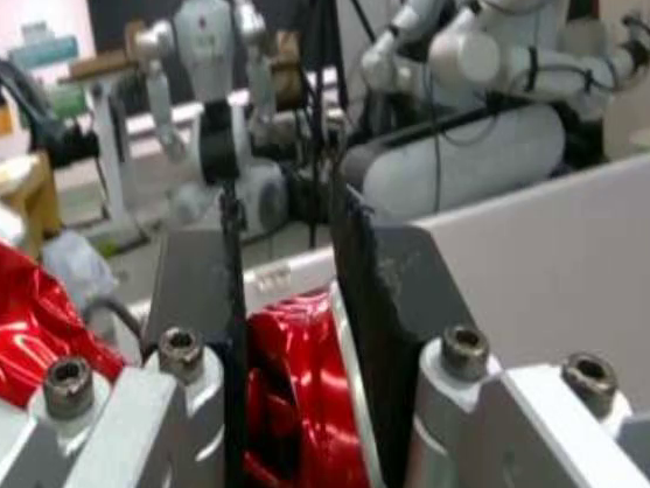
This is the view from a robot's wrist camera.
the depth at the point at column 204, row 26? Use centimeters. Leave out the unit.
250.4

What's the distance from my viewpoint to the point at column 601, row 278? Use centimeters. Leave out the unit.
91.7

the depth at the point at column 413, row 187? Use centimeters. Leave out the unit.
138.8

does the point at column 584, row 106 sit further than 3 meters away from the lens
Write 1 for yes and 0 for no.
0

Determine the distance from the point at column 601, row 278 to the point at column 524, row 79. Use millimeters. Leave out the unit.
478

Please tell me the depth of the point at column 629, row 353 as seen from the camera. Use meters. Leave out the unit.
0.950

